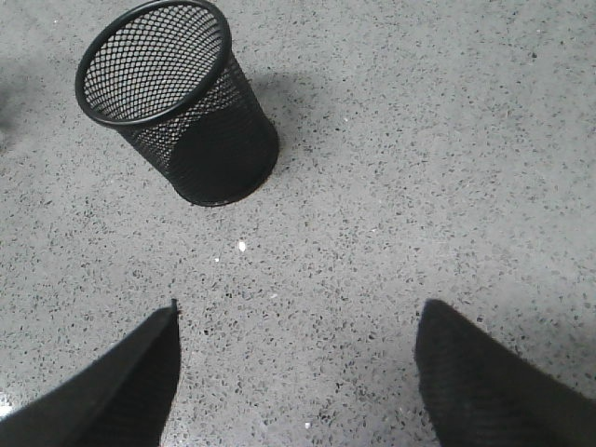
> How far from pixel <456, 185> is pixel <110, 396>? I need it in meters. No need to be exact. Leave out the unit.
0.24
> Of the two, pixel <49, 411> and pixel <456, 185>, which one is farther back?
pixel <456, 185>
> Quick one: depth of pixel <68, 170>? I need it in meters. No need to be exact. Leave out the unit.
0.36
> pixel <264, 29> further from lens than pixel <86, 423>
yes
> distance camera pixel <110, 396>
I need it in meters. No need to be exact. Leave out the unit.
0.07
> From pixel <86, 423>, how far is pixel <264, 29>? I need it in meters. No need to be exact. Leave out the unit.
0.36
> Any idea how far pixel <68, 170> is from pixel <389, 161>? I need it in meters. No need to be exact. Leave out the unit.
0.25
